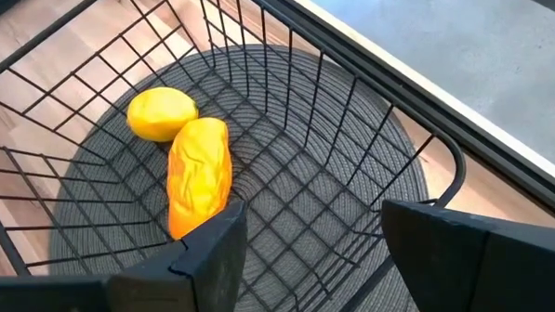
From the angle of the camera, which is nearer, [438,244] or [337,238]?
[438,244]

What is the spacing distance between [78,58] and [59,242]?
0.744ft

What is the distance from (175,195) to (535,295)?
0.803 ft

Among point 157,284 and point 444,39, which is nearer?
point 157,284

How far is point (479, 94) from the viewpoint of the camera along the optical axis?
303 mm

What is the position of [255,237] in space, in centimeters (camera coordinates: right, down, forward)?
(-2.1, 7.7, 28.2)

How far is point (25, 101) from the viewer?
1.219 feet

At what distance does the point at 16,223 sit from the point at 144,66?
0.710ft

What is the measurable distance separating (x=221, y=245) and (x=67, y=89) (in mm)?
393

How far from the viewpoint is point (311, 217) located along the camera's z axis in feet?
0.926

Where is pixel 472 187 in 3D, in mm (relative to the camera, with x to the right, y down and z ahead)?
(185, 30, 276)

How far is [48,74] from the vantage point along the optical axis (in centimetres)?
38.2

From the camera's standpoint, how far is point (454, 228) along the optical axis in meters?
0.066

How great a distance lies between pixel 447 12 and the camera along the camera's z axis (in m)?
0.343

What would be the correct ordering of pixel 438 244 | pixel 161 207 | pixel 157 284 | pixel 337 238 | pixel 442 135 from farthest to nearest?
pixel 161 207, pixel 337 238, pixel 442 135, pixel 438 244, pixel 157 284

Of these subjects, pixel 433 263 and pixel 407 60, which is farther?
pixel 407 60

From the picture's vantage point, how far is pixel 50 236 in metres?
0.310

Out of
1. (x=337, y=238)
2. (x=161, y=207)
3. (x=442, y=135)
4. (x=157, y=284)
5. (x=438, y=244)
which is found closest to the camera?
(x=157, y=284)

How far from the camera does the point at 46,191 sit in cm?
32.8

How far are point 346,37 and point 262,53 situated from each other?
0.097 metres

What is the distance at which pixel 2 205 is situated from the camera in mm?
328

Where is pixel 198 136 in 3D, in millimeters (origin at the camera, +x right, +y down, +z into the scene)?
(-70, -17, 270)

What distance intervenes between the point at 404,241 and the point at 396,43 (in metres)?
0.305
